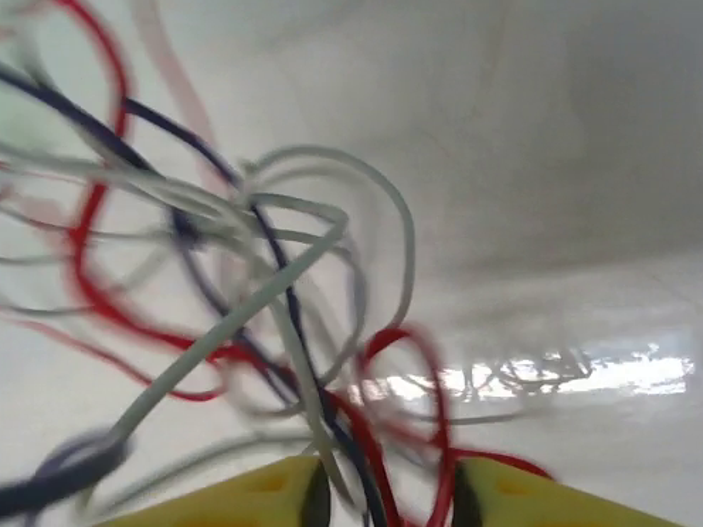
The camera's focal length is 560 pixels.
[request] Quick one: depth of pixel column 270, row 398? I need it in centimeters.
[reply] 18.0 centimeters from the camera.
